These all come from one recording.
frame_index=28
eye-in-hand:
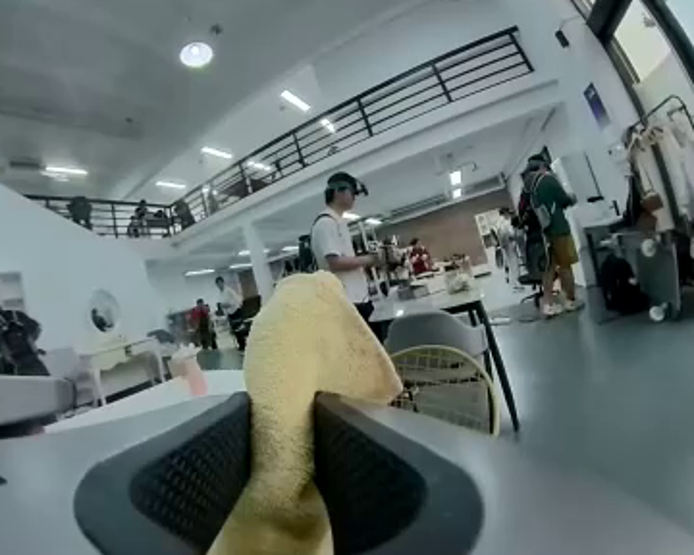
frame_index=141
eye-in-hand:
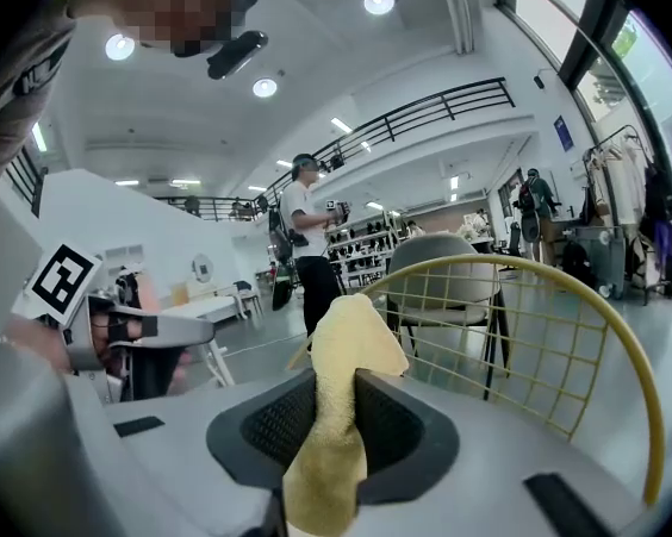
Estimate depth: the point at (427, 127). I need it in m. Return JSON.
{"estimate_m": 2.95}
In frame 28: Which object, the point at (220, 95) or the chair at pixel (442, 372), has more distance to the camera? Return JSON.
{"estimate": "point at (220, 95)"}
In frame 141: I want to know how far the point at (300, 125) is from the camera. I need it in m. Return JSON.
{"estimate_m": 4.77}
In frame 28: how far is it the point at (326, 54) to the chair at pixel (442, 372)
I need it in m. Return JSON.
{"estimate_m": 5.67}
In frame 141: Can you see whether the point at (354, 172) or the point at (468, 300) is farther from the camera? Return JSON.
{"estimate": "point at (354, 172)"}
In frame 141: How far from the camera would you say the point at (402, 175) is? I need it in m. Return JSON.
{"estimate_m": 3.83}
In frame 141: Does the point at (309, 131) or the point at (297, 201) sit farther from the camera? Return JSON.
{"estimate": "point at (309, 131)"}
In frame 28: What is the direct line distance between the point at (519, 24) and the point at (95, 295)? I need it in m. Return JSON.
{"estimate_m": 7.31}
